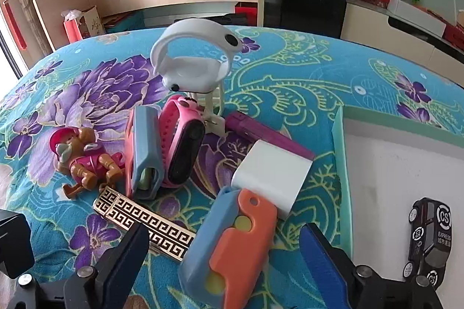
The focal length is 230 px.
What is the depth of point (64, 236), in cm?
13.9
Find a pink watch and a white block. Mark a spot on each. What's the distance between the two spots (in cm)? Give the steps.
Pink watch: at (181, 122), depth ≈ 14.2 cm
White block: at (271, 172), depth ≈ 14.0 cm
Offset across the image ≈ 6.6 cm
Depth offset = 14.2 − 14.0 = 0.2 cm
Total distance = √(offset across the image² + depth offset²) = √(6.6² + 0.2²) = 6.6 cm
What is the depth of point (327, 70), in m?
0.235
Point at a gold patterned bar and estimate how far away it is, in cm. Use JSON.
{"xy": [168, 238], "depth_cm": 12.8}
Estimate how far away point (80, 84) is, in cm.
26.0
